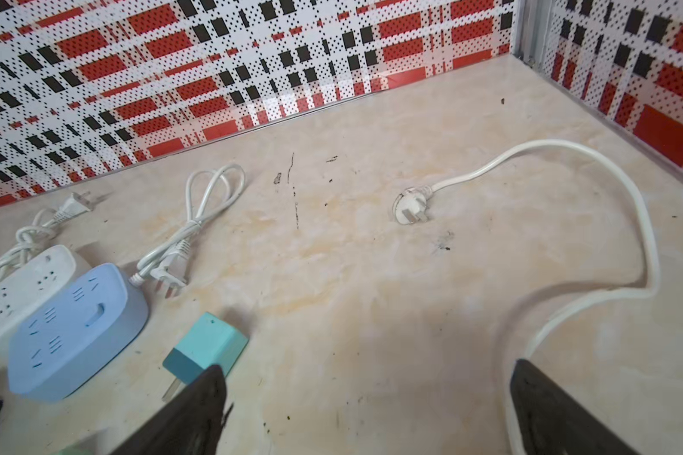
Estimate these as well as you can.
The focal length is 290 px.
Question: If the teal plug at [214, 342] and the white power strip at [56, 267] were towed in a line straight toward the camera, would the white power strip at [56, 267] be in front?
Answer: no

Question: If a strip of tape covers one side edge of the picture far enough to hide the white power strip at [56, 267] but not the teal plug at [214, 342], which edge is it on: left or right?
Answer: left

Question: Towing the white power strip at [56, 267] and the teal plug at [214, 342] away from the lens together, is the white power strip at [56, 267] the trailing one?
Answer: no

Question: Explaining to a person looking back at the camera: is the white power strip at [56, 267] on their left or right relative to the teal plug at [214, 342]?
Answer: right

